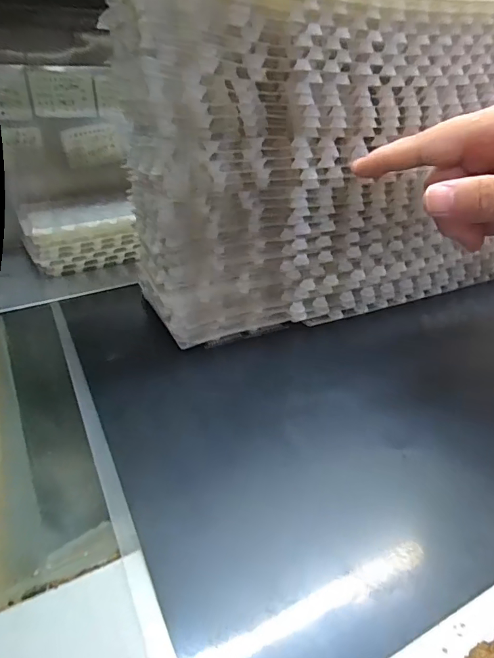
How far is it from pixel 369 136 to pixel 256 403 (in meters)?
0.182

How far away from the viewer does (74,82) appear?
0.443 m

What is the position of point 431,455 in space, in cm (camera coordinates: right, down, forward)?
(8.4, 5.8, 20.0)

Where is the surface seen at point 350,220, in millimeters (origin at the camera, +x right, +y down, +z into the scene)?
(70, -73, 294)

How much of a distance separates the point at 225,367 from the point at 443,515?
13.6cm

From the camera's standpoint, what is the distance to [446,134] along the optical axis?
227mm

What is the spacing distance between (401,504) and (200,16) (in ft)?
0.792

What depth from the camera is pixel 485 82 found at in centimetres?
30.2

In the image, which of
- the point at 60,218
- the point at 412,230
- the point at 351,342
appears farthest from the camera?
the point at 60,218

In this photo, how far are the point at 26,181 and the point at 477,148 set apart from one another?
17.28 inches

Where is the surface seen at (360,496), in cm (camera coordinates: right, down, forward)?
(4.7, 7.0, 18.1)

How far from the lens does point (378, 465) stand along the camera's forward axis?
195 millimetres

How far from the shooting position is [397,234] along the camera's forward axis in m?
0.319

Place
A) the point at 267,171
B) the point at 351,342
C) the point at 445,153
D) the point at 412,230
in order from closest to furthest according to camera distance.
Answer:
the point at 445,153, the point at 267,171, the point at 351,342, the point at 412,230

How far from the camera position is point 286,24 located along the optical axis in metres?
0.232

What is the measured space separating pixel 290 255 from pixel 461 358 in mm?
128

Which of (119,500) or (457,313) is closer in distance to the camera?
(119,500)

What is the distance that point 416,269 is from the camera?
334 millimetres

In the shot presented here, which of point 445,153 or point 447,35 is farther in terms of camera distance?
point 447,35

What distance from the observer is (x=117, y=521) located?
0.171 meters

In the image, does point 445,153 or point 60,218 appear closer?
point 445,153

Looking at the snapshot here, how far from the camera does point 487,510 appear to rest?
0.567 ft

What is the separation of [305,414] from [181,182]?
143 millimetres
